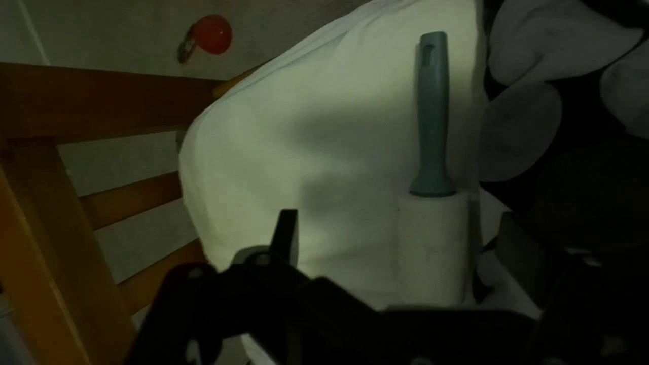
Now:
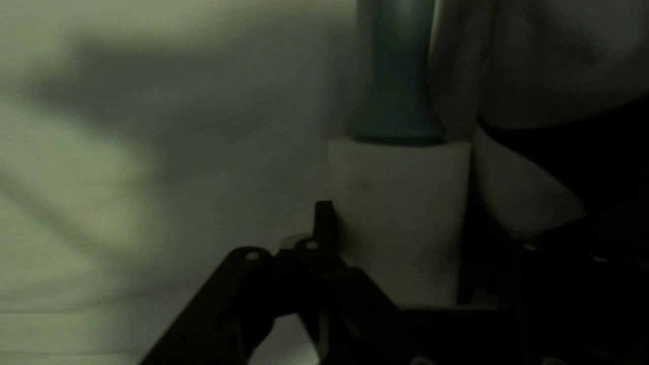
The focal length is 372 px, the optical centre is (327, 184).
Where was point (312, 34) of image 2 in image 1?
[402, 142]
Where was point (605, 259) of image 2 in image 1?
on the gripper
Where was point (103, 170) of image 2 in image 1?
[311, 202]
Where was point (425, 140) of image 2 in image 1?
[450, 190]
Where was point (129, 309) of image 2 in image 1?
[318, 269]
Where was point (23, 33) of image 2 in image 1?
[286, 147]
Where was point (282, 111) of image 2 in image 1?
[389, 175]
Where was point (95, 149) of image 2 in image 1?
[309, 193]
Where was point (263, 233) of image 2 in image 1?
[381, 234]
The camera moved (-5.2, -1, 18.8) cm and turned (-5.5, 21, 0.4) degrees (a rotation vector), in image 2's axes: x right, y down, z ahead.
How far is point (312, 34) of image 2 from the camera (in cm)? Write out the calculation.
Match in image 1: (402, 142)
Lens distortion: small
Corrected for the turn = (402, 142) rotated by (5.5, -21, -0.4) degrees = (264, 105)
Parallax in y = 105 - 34 = 71 px
Pixels from centre = 105 - 184 = -79 px
Depth = (focal length * move down - pixels from centre * move ahead) / parallax = (372 * (-1) - (-79) * 18.8) / 71 = (-372 - (-1485.2)) / 71 = 1113.2 / 71 = 15.7 cm
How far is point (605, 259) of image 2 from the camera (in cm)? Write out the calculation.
Match in image 1: it moves with the camera, so can't triangulate
Depth ≈ 11.3 cm
